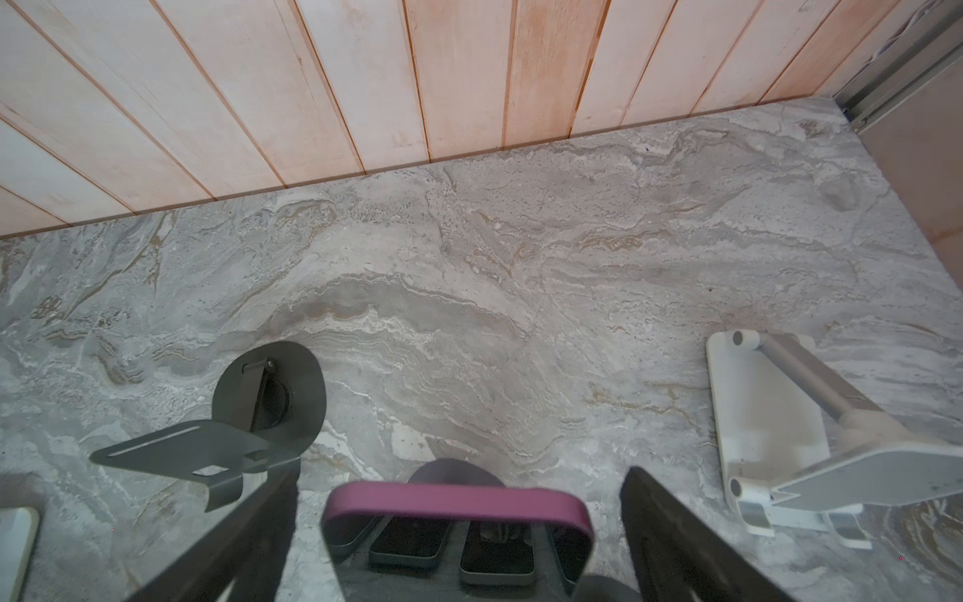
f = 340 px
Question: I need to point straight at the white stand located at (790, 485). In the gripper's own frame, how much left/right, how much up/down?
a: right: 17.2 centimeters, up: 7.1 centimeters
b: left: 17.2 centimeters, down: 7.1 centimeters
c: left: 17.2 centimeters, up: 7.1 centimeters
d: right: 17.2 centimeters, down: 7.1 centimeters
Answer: d

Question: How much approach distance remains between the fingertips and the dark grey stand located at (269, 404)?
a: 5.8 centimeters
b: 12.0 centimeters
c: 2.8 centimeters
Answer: b

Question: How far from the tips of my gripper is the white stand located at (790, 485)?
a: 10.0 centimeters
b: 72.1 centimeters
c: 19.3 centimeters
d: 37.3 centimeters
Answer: c

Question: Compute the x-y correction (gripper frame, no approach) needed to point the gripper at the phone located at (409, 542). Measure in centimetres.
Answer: left: 1.1 centimeters, down: 0.4 centimeters

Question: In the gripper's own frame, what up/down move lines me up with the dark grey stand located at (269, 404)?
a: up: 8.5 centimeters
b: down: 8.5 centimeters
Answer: b

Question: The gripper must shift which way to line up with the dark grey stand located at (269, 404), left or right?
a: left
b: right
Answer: a

